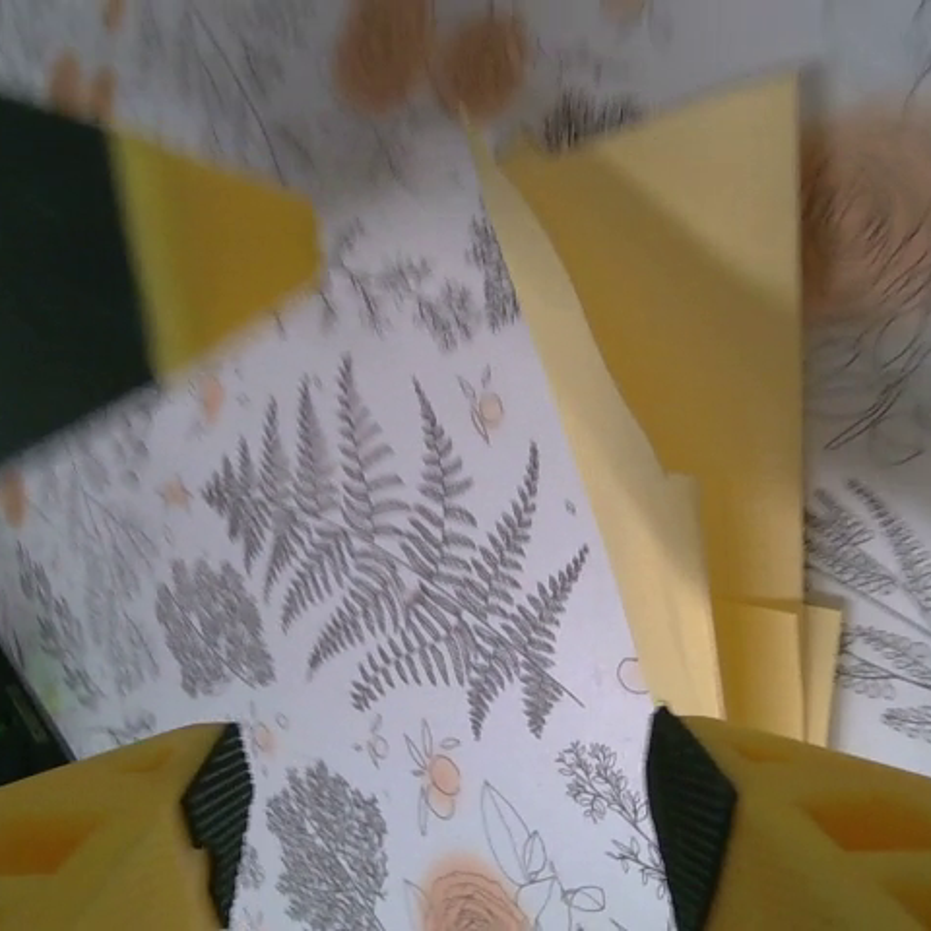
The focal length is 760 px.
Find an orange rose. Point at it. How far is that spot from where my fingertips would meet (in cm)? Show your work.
Where the fingertips would meet: at (451, 753), depth: about 9.3 cm
Orange rose: at (898, 194), depth: about 13.7 cm
Forward = object depth - fingertip depth = 13.7 - 9.3 = 4.4 cm
Right of the fingertips: about 8.2 cm
Down from the fingertips: about -8.5 cm
Straight-line distance = sqrt(forward^2 + right^2 + down^2) = sqrt(4.4^2 + 8.2^2 + (-8.5)^2) = 12.6 cm
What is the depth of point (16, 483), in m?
0.392
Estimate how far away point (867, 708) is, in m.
0.140
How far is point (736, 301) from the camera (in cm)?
15.5
